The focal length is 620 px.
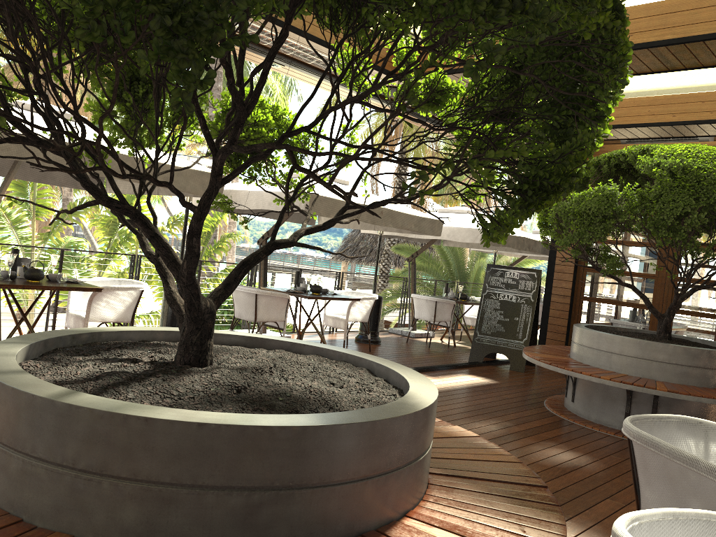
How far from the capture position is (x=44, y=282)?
17.6 feet

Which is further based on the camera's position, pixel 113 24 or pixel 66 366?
pixel 66 366

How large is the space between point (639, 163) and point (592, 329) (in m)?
1.63

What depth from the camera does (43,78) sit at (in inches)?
82.5

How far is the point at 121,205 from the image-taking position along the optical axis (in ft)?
7.32

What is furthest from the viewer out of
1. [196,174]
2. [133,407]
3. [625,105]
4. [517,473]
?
[625,105]

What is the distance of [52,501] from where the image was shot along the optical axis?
1590mm

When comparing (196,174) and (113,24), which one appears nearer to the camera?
(113,24)

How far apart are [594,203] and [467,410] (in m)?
2.16

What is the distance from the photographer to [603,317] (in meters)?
9.34

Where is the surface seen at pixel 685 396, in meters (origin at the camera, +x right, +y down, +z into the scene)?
(2.60, 1.11, 4.92)

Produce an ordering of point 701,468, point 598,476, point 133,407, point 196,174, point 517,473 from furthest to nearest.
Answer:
point 196,174, point 598,476, point 517,473, point 701,468, point 133,407

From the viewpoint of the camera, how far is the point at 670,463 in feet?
7.32

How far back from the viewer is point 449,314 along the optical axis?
9857 millimetres

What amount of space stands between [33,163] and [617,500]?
3.78 m

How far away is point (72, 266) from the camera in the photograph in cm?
1223

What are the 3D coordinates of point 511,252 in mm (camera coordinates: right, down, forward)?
(3013, -76, 12171)

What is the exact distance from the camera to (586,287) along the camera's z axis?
9546 mm

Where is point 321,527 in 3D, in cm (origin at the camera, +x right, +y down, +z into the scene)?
(-10, 73, 168)

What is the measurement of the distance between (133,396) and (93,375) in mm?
275

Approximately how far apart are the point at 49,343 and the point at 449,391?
469 cm

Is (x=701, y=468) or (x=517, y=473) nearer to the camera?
(x=701, y=468)

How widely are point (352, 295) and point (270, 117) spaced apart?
5548mm
